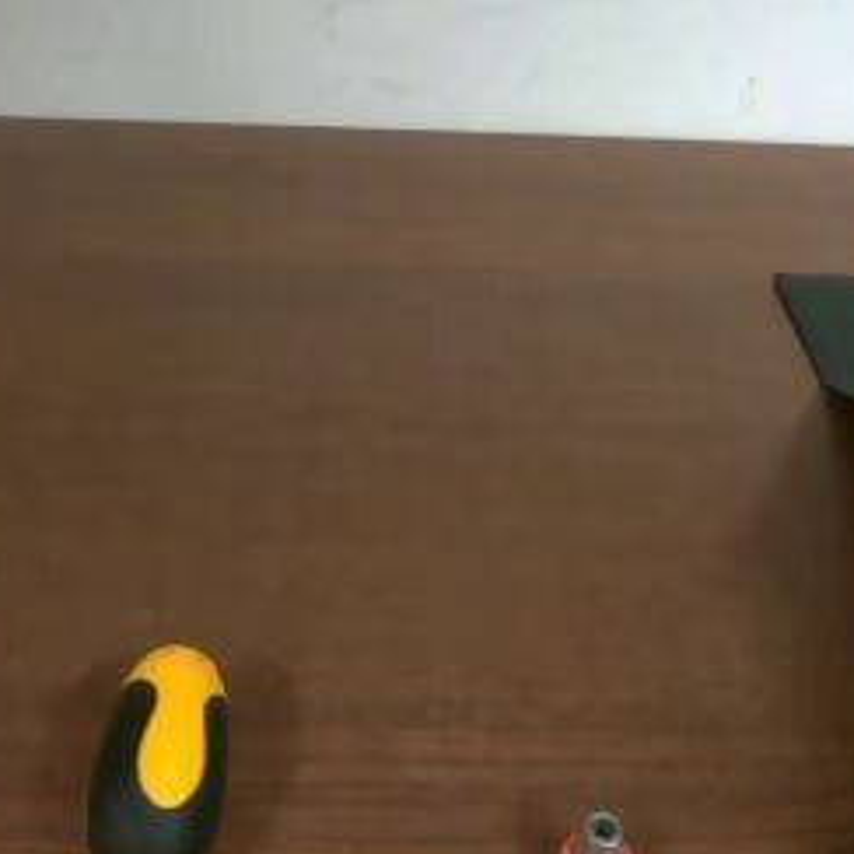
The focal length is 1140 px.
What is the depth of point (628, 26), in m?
0.59
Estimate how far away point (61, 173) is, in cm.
57.3
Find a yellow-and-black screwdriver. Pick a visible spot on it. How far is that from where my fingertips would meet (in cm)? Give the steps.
Where the fingertips would meet: at (391, 692), depth ≈ 9.5 cm
Yellow-and-black screwdriver: at (162, 761), depth ≈ 24.8 cm
Forward = object depth - fingertip depth = 24.8 - 9.5 = 15.3 cm
Right of the fingertips ≈ -5.2 cm
Down from the fingertips ≈ 7.0 cm
Total distance = sqrt(forward^2 + right^2 + down^2) = sqrt(15.3^2 + (-5.2)^2 + 7.0^2) = 17.6 cm
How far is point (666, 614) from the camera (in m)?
0.33
